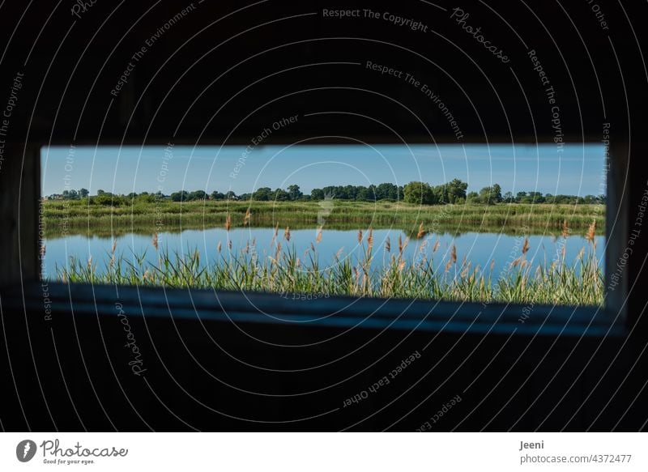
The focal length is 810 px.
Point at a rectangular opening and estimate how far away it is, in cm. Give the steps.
Position in the image: (332, 221)
Endpoints: (44, 213), (603, 225)
Span in the image = sqrt((603 - 44)**2 + (225 - 213)**2) = 559 px
Physical span ~ 98.0 cm
Distance = focal length * physical span / span in the image = 810 * 98.0 / 559 = 142.0 cm
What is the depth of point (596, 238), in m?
1.360
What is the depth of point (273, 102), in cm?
145.7
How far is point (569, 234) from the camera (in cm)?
136.5
